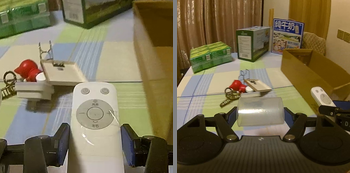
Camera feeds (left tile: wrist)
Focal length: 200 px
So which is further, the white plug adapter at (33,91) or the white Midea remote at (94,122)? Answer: white plug adapter
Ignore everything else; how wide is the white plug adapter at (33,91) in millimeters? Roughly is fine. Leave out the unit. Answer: 32
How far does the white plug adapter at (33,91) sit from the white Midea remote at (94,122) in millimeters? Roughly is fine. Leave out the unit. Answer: 232
